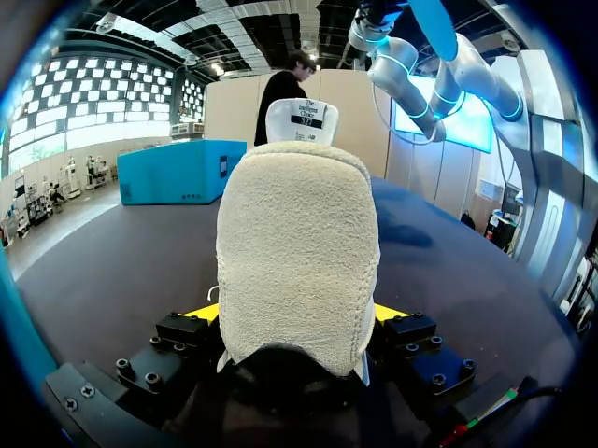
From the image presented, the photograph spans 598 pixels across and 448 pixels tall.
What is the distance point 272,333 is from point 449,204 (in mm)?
2911

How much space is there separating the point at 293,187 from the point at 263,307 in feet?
0.140

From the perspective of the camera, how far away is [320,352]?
6.0 cm

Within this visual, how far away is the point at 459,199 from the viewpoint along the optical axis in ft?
6.546

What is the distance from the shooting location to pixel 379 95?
1.695 m

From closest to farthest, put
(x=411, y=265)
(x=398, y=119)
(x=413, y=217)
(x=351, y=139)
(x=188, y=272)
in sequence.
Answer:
(x=188, y=272) → (x=411, y=265) → (x=413, y=217) → (x=398, y=119) → (x=351, y=139)

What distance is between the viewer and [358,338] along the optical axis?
0.063 m

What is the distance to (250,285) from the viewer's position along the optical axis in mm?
66

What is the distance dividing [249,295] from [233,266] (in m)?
0.012

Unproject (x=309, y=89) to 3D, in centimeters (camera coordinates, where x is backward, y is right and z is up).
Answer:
(-188.4, 14.1, 162.8)

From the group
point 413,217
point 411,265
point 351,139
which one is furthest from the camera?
point 351,139

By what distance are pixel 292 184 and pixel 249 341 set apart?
59mm

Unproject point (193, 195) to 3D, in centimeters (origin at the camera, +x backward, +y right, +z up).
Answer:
(-38.9, -22.8, 7.3)

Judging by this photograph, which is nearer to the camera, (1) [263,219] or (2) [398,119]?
(1) [263,219]

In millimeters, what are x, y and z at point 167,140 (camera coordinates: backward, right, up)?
(-4120, -3522, 2396)

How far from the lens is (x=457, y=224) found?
380 millimetres

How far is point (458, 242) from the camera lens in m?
0.286

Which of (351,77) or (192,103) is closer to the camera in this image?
(351,77)

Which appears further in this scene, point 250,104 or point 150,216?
point 250,104

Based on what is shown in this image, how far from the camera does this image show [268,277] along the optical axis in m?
0.065

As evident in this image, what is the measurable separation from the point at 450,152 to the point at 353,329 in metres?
2.781

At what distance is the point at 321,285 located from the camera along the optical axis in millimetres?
65

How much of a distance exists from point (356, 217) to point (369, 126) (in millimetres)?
2280
